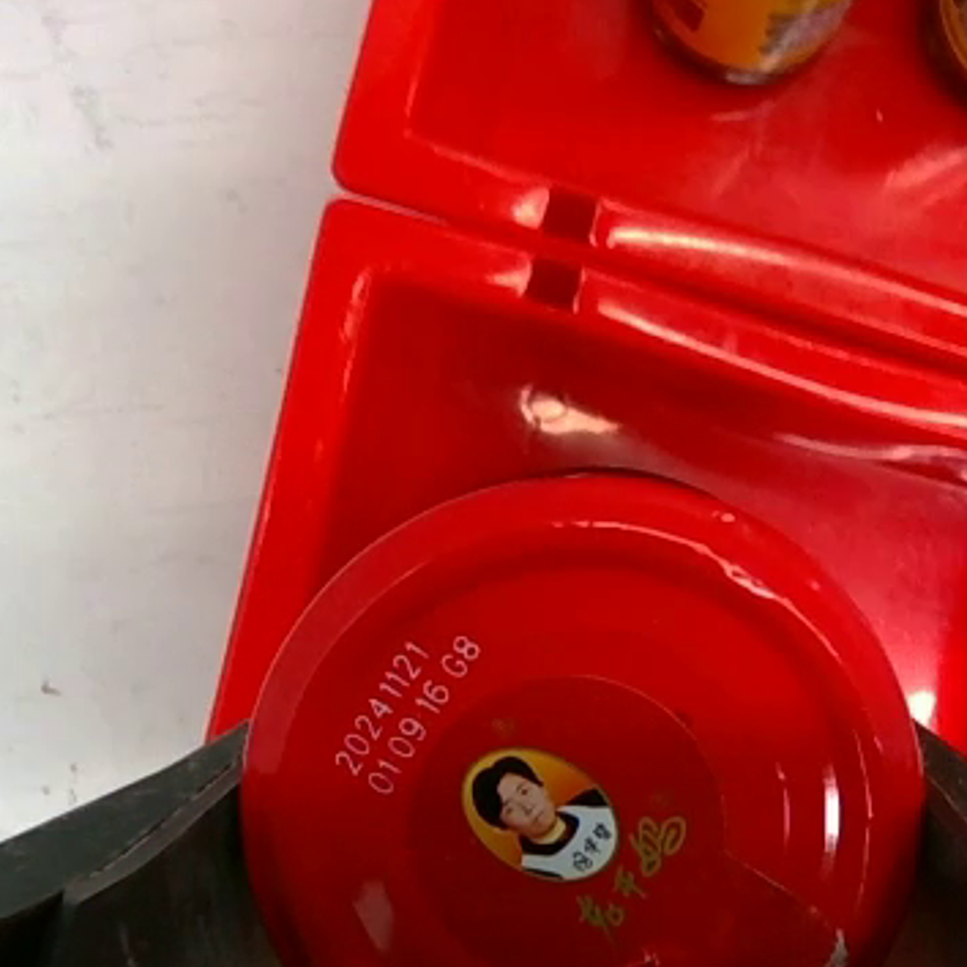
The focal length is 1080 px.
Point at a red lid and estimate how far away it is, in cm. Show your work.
Position in the image: (583, 790)
Edge pixels: (246, 849), (917, 759)
Span in the image = √((917 - 246)² + (849 - 759)²) = 677 px
True span ≈ 6.6 cm
Depth = focal length · true span / span in the image = 1080 · 6.6 / 677 = 10.5 cm
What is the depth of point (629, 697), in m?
0.10
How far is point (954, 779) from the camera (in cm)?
10.8
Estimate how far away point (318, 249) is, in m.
0.15
